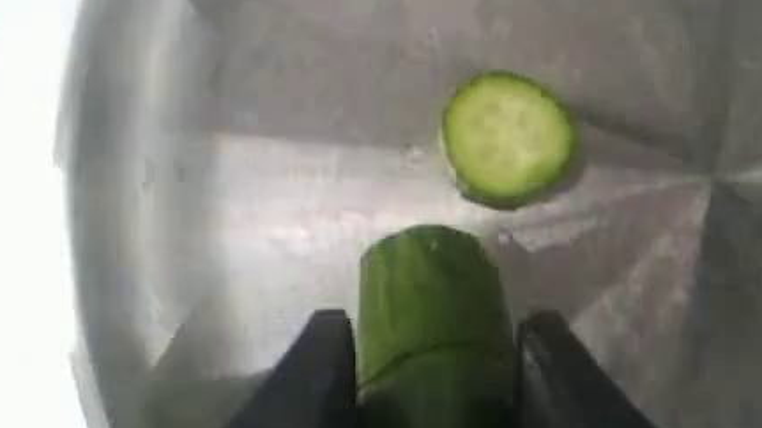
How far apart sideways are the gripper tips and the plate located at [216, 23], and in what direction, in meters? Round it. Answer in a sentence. The sideways correction needed to align the end effector with the plate located at [216, 23] is 0.04m to the left.
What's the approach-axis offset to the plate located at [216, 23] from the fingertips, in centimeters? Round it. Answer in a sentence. The approach depth from the fingertips to the plate located at [216, 23] is about 8cm.
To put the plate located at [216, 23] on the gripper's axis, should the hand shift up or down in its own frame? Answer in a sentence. For pointing at the plate located at [216, 23], the required vertical shift in the gripper frame is up.
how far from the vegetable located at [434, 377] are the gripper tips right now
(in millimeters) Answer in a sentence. The vegetable located at [434, 377] sits 15mm from the gripper's fingertips.
